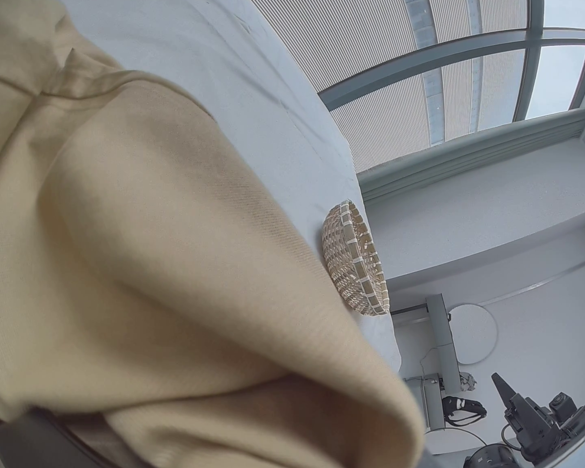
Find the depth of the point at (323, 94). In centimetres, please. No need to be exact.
119 centimetres.
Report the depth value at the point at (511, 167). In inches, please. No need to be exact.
50 inches.
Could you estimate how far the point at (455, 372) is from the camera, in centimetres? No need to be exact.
134 centimetres.
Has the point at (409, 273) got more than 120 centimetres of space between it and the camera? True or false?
True.
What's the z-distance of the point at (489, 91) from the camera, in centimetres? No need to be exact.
92 centimetres.
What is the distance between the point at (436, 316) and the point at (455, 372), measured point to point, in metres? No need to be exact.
0.58 metres.
